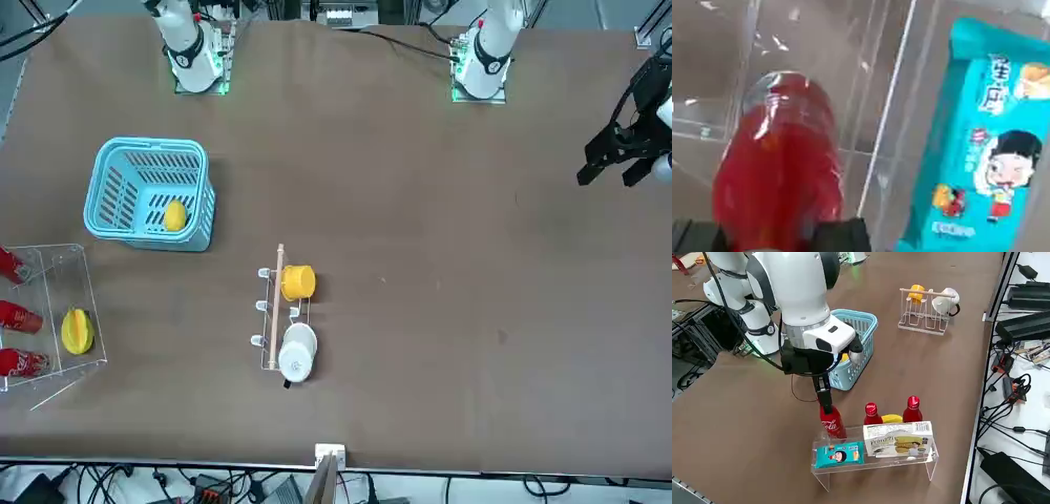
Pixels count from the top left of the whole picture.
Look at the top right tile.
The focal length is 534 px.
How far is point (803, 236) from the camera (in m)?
0.137
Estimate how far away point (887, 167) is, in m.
0.434
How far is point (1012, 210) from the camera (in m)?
0.245
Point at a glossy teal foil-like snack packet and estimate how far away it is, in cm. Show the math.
Location: (973, 160)
Endpoints: (928, 139), (1036, 166)
Size in the image = √((1036 - 928)² + (166 - 139)²) = 111 px
Physical size ≈ 5.0 cm
Depth = focal length · physical size / size in the image = 534 · 5.0 / 111 = 24.1 cm
